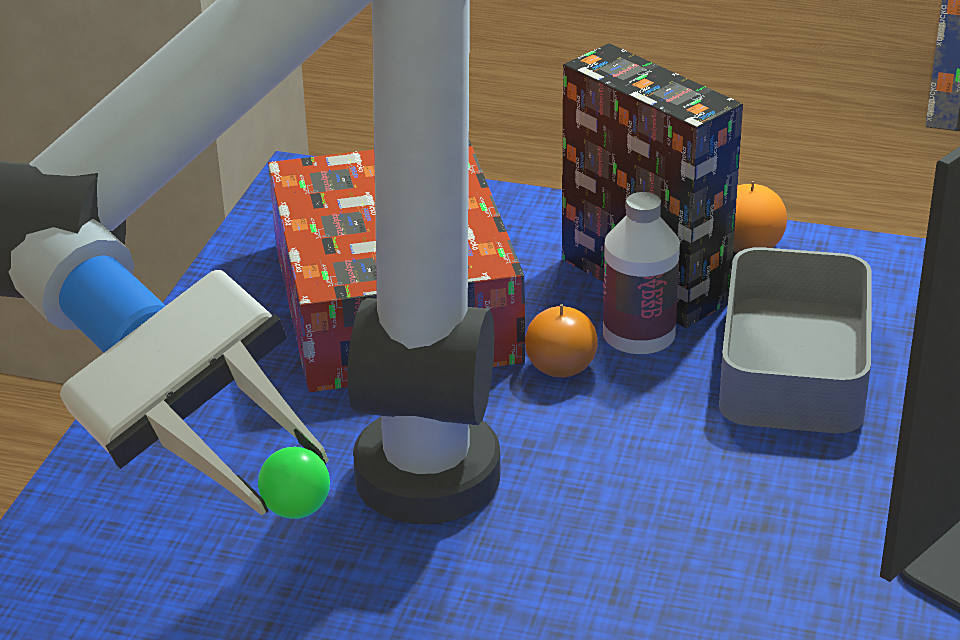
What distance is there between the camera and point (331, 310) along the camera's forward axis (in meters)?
1.637

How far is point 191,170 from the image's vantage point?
2.909 m

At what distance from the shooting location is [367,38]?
4.287 metres

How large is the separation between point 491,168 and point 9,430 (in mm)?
1145

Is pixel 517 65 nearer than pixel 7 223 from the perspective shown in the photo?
No

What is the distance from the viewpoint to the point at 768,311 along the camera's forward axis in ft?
5.793

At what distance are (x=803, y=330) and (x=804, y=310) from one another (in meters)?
0.032

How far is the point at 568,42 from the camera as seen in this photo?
4253 mm

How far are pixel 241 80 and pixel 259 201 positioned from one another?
2.159ft

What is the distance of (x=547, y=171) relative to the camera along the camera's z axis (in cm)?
379.7

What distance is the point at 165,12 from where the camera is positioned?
2.760 meters

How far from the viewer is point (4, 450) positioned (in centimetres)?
310.8

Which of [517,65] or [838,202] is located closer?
[838,202]

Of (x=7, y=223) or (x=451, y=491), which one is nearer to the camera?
(x=7, y=223)

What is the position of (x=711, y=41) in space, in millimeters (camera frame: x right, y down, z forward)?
(515, -619, 4243)

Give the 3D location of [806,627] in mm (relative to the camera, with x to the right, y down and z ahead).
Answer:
(245, 231, 1433)

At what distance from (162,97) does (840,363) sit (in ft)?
2.309
